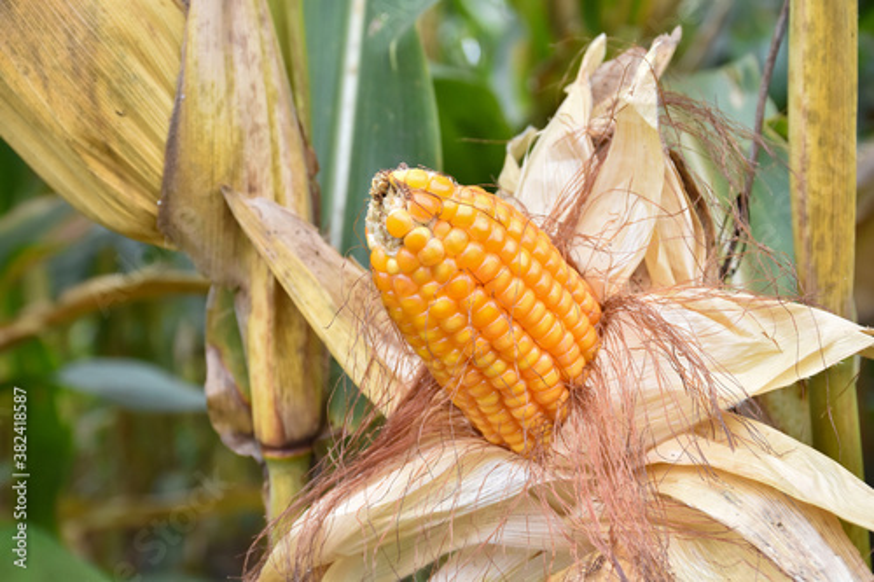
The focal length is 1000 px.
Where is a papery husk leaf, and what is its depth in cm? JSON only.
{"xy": [623, 193], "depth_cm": 28.9}
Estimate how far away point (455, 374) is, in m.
0.258
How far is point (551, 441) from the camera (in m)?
0.274
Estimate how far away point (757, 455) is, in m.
0.258
